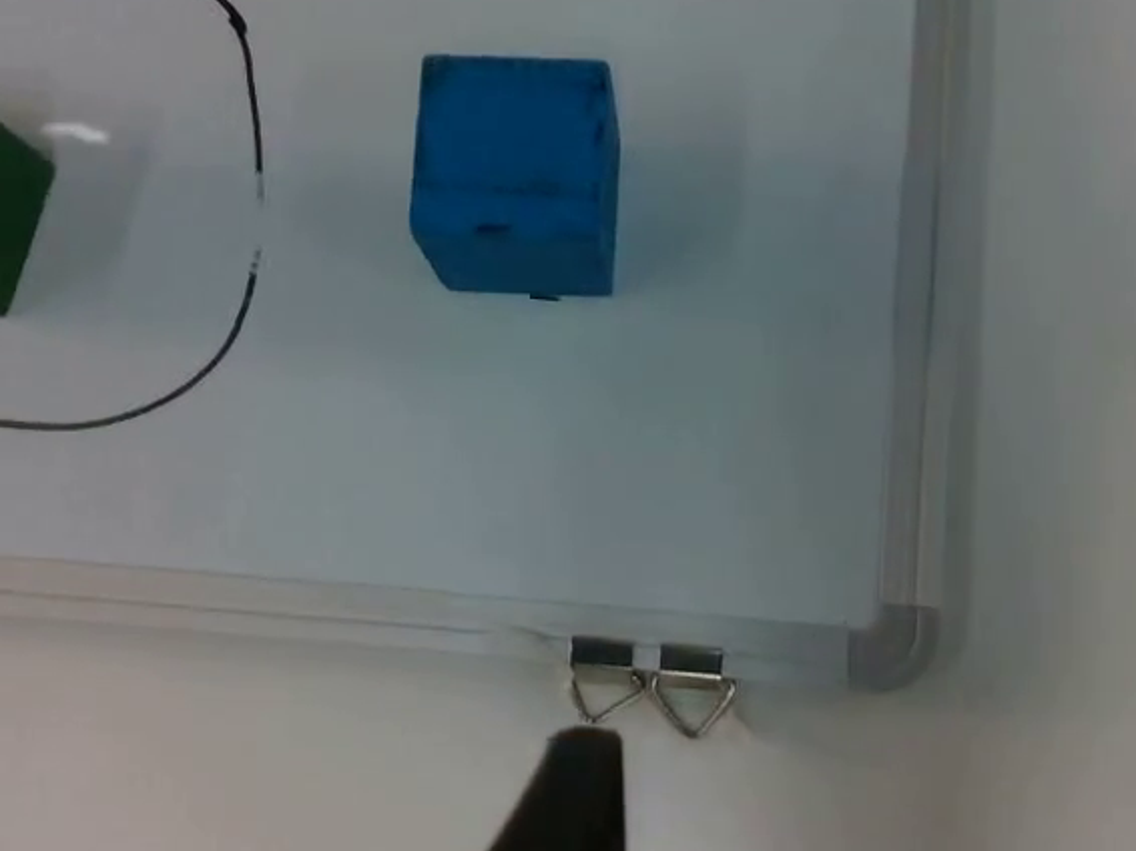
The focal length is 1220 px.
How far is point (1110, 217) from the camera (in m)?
0.364
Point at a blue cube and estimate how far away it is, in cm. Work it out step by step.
Location: (518, 135)
Endpoints: (510, 292), (521, 59)
Size in the image = √((521 − 510)² + (292 − 59)²) = 233 px
Real size ≈ 6.4 cm
Distance = focal length × real size ÷ size in the image = 1220 × 6.4 ÷ 233 = 33.5 cm
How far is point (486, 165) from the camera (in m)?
0.315
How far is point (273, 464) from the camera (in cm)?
36.0
